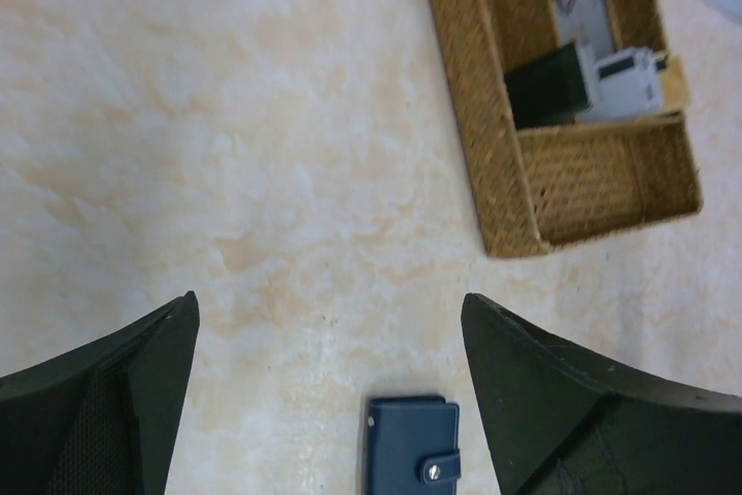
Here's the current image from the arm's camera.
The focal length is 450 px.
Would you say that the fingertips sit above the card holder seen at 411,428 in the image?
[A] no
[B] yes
[B] yes
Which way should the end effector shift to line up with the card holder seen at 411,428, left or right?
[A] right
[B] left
[A] right
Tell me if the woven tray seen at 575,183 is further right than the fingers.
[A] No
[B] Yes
[B] Yes
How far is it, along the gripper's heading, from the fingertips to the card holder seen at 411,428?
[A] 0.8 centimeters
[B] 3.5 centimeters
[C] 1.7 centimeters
[B] 3.5 centimeters
